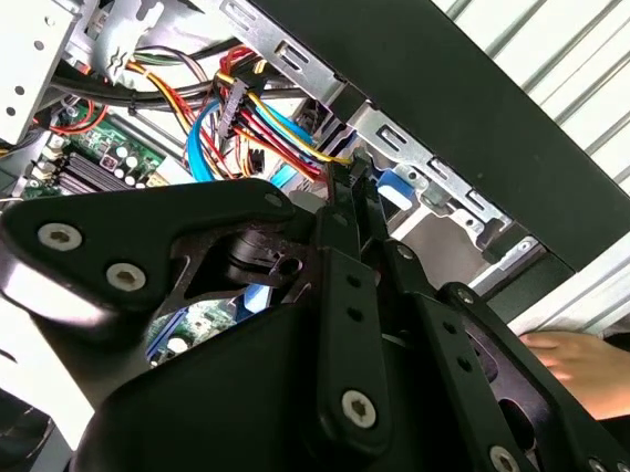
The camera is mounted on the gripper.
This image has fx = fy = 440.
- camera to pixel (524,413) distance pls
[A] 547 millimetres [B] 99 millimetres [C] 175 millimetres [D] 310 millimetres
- [B]
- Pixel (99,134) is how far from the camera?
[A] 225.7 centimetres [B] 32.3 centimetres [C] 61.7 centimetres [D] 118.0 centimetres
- [B]
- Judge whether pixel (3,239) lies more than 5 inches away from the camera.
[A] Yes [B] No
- [B]
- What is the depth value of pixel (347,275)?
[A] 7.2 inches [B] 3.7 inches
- [B]
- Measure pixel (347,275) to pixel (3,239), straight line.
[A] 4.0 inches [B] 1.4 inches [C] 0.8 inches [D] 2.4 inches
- [D]
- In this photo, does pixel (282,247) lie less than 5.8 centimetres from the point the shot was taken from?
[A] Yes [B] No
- [B]
